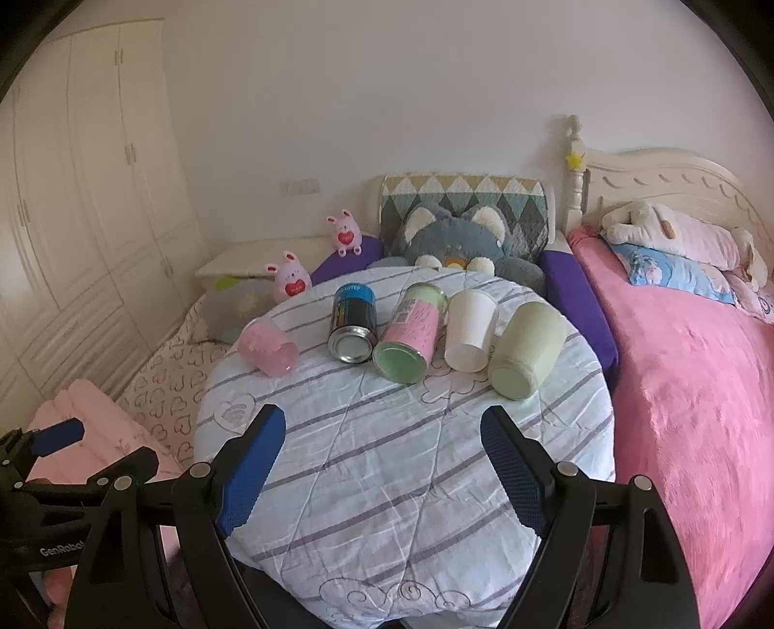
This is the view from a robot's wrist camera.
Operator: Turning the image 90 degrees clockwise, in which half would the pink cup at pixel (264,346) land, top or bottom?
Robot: top
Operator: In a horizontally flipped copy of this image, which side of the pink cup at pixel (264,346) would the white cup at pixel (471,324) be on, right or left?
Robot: left
